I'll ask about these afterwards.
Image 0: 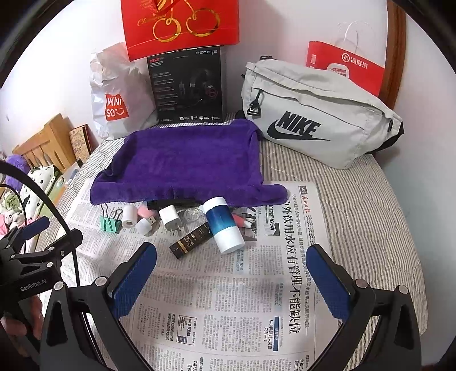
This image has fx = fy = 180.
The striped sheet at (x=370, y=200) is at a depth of 300 millimetres.
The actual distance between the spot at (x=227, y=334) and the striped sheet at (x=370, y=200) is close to 376 millimetres.
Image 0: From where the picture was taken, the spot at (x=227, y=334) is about 164 millimetres away.
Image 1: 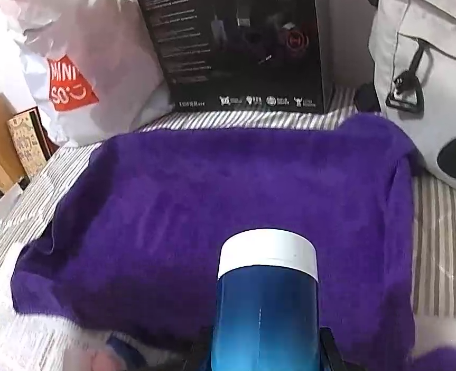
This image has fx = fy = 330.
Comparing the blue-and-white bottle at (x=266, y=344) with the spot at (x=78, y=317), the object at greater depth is the spot at (x=78, y=317).
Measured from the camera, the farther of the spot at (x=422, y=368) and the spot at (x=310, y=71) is the spot at (x=310, y=71).
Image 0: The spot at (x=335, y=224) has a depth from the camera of 264 millimetres.
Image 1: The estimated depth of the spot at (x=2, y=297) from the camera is 299 millimetres.
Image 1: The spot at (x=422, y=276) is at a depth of 203 millimetres.
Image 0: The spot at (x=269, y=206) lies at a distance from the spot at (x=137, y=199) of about 243 millimetres.
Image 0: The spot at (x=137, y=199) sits 302 millimetres from the camera.
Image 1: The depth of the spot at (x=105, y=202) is 354 millimetres.
